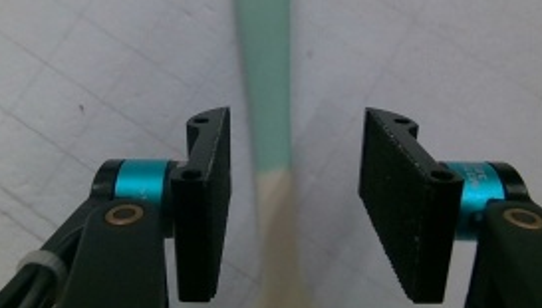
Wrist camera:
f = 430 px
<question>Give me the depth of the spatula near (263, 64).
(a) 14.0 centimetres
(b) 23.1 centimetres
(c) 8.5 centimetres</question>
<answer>a</answer>
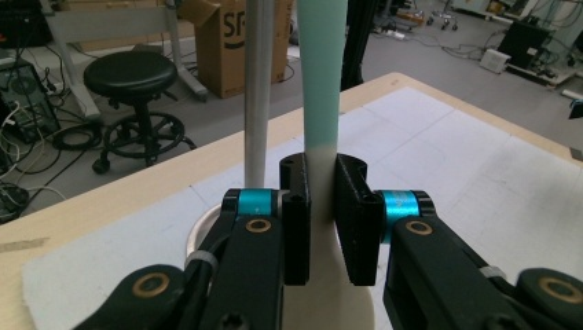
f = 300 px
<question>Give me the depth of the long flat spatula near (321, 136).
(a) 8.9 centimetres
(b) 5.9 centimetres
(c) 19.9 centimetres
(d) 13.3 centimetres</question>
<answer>a</answer>
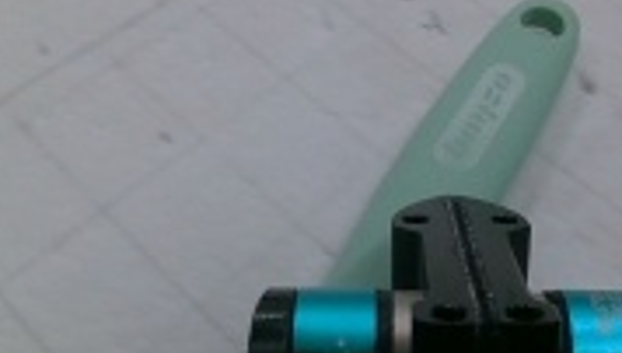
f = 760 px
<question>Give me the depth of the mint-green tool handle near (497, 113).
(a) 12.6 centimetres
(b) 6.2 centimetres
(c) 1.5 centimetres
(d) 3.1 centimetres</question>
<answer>a</answer>
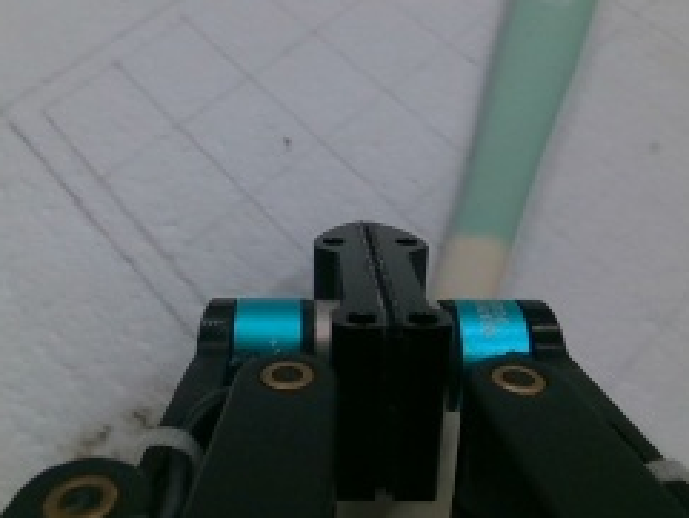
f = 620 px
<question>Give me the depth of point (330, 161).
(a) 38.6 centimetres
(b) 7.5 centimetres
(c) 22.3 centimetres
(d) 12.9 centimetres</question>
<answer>d</answer>
